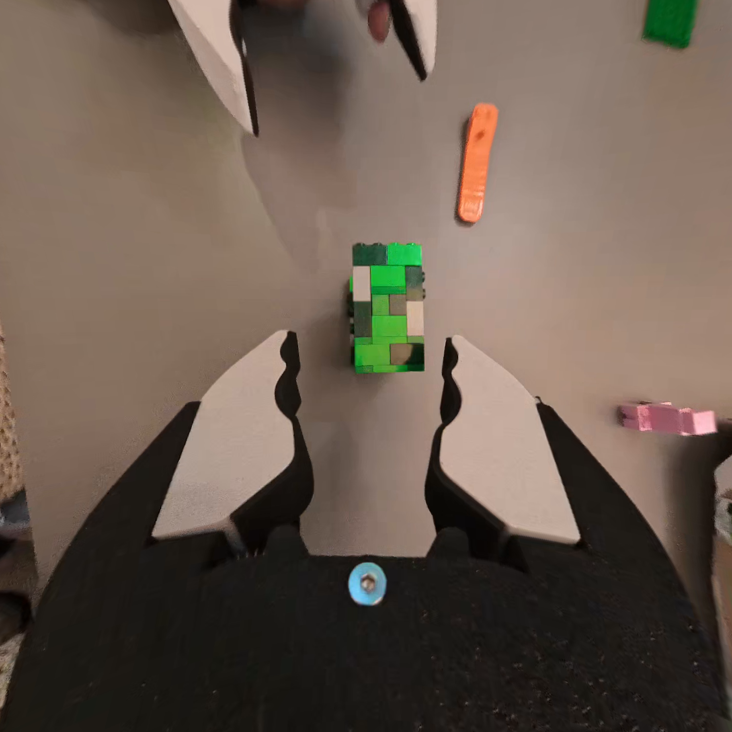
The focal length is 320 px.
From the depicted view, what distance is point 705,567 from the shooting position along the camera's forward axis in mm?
230

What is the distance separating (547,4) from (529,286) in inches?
7.63

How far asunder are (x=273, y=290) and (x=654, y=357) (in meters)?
0.27

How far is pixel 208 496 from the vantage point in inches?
2.62

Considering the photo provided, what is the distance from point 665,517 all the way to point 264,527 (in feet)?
0.95

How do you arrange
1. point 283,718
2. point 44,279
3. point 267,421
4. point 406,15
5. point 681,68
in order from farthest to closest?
point 681,68 > point 44,279 > point 406,15 > point 267,421 > point 283,718

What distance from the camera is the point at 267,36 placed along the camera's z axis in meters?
0.20

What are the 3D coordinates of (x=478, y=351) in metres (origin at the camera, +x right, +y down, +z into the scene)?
(0.039, -0.005, 0.111)

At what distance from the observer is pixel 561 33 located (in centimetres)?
21.5

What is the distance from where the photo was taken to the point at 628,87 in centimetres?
21.9

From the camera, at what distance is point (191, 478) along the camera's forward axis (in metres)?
0.07

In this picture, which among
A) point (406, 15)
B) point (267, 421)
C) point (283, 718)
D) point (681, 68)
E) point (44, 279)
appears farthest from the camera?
point (681, 68)

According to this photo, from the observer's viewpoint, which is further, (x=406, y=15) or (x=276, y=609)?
(x=406, y=15)

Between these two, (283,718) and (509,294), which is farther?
(509,294)

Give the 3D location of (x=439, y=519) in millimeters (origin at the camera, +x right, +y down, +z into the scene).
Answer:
(17, 36, 76)

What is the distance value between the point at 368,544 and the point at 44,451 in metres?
0.21

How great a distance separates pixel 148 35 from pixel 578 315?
32.8 centimetres

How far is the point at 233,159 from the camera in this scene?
0.665 feet

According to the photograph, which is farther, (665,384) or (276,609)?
(665,384)

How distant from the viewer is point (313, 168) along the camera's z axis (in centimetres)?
20.6

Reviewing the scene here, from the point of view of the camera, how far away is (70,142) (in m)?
0.20

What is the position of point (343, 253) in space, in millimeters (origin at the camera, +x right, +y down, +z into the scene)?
(-14, -73, 208)

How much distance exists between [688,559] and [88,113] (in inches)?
19.44
